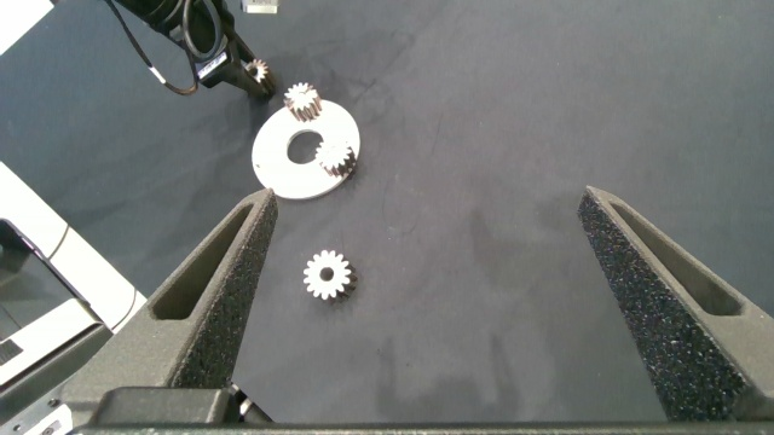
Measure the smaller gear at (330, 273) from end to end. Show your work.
True span ~ 4.8 cm
Edges: (330, 251), (330, 299)
Span in the image = 299 - 251 = 48 px
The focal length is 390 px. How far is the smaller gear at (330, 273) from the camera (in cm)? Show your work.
Distance = focal length * true span / span in the image = 390 * 4.8 / 48 = 39.0 cm
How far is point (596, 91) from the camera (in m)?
0.463
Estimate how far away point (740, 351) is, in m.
0.069
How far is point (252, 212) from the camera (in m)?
0.109
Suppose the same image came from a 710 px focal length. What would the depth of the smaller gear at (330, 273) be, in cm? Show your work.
Distance = focal length * true span / span in the image = 710 * 4.8 / 48 = 71.0 cm
